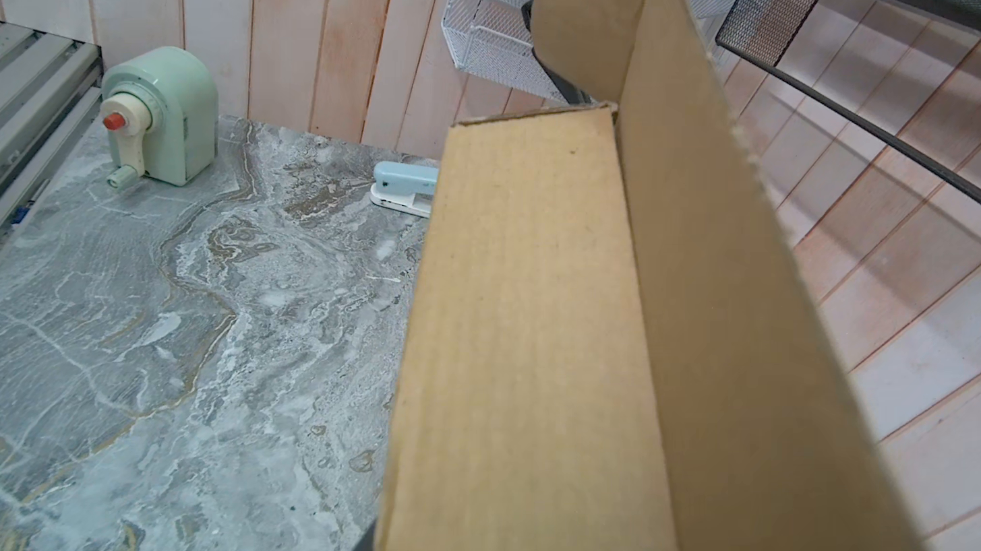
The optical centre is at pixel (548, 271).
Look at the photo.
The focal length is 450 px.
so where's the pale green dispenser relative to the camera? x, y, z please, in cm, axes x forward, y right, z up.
(34.0, -27.9, 12.3)
